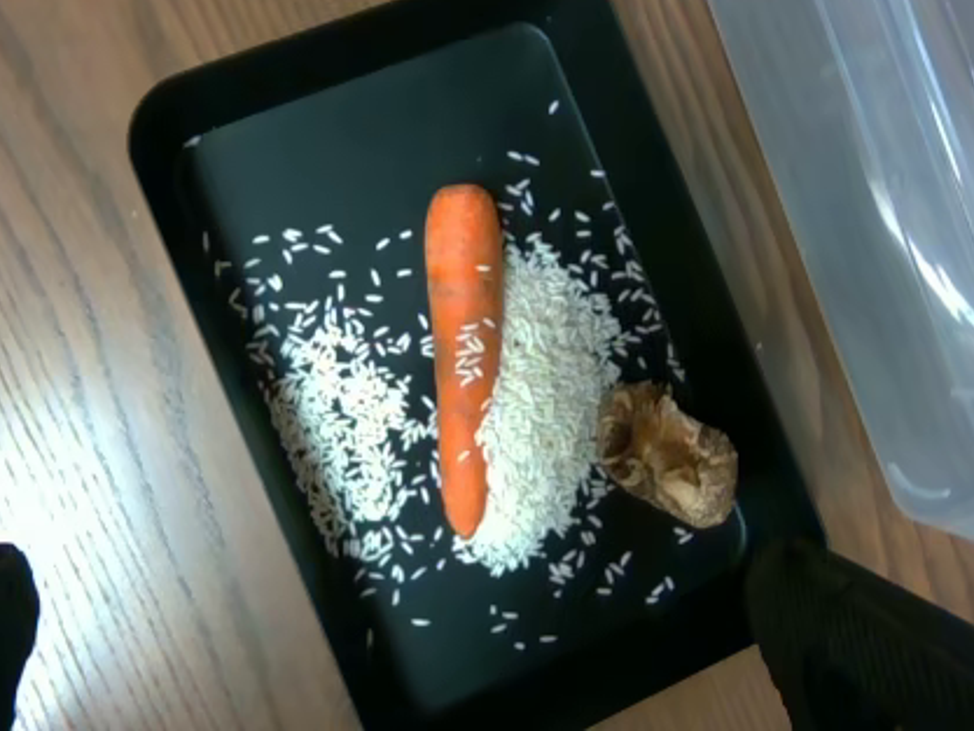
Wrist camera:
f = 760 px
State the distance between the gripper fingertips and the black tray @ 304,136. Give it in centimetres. 24.0 centimetres from the fingertips.
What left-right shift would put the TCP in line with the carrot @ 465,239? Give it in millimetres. Roughly 27 millimetres to the right.
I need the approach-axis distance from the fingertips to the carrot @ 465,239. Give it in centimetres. 20.2 centimetres ahead.
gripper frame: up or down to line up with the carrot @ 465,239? You'd move down.
